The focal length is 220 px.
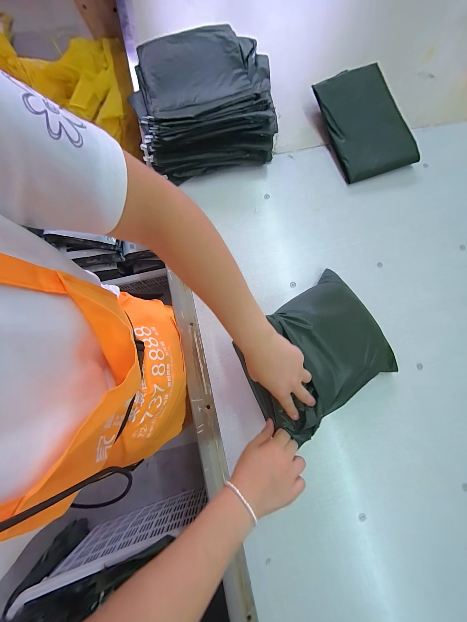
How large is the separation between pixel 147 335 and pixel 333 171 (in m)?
0.620

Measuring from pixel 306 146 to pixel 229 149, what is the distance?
0.723ft

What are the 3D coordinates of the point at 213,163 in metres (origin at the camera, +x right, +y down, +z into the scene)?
(-0.049, -0.365, 0.544)

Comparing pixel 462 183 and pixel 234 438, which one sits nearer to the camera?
pixel 234 438

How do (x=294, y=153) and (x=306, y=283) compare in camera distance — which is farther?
(x=294, y=153)

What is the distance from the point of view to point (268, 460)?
0.302 metres

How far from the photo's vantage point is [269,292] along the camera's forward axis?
508mm

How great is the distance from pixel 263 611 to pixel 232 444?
0.279 meters

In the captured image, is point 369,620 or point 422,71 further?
point 422,71

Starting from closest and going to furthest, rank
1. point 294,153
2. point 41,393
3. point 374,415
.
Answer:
1. point 41,393
2. point 374,415
3. point 294,153

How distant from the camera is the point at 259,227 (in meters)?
0.548

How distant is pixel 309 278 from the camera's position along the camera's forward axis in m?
0.524

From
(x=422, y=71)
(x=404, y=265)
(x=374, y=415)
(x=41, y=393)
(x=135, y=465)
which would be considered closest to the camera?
(x=41, y=393)

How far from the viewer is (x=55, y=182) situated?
163mm

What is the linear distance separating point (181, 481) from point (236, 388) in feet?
3.157

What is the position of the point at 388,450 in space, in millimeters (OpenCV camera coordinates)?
(322, 289, 457)

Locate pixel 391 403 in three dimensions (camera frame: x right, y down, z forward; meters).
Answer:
(0.345, 0.202, 0.481)

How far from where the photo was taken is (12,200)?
155 mm

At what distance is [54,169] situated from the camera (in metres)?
0.158

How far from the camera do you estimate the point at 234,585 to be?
1.287 ft

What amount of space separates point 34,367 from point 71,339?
0.030m

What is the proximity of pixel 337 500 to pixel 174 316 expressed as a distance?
506 mm

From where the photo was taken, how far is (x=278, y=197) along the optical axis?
0.568 m
